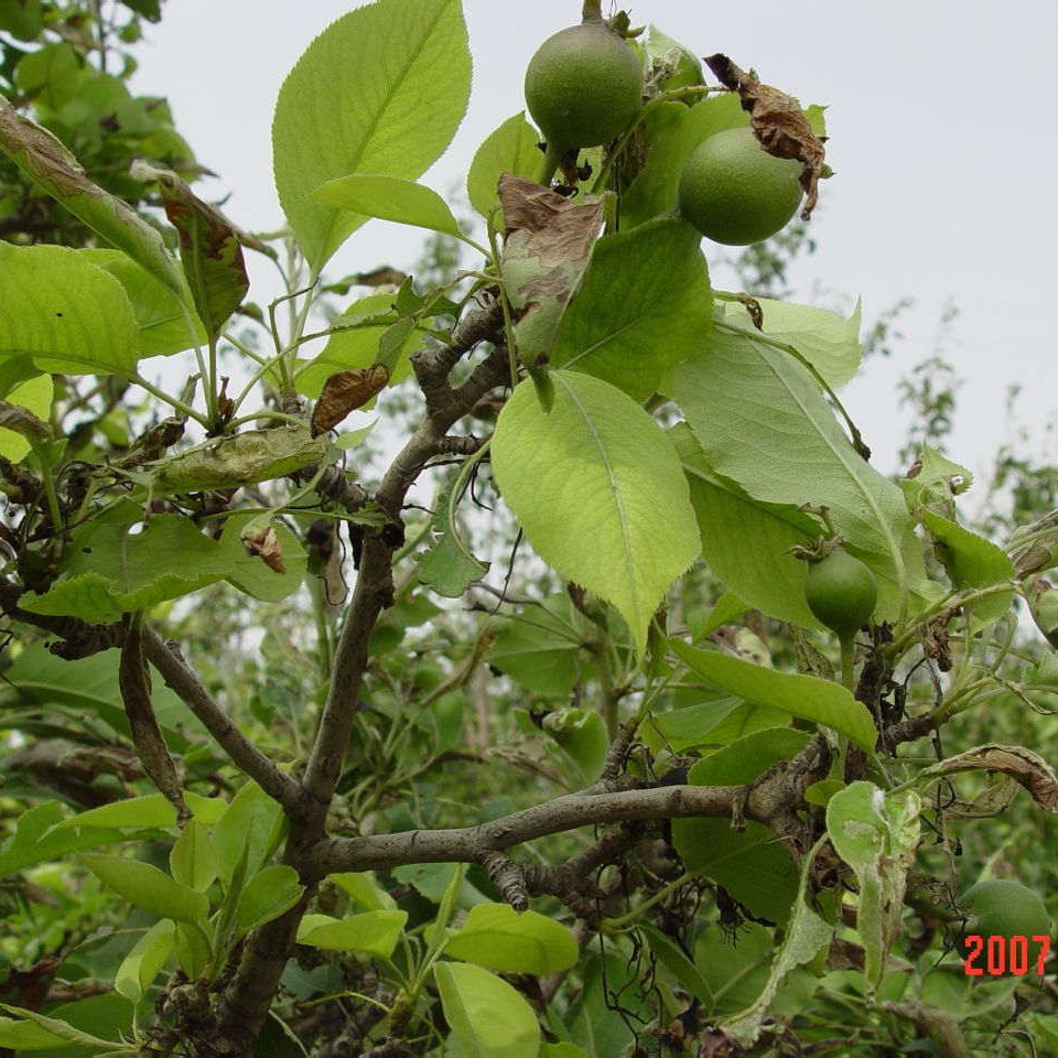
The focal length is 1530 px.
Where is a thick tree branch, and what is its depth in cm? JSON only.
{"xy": [571, 816], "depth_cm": 55.2}
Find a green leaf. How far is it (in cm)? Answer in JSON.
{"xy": [798, 456], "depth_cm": 57.5}
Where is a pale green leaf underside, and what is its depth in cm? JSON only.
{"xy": [596, 493], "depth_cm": 47.7}
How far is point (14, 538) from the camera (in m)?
0.505
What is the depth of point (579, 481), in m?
0.478
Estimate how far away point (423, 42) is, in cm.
55.6
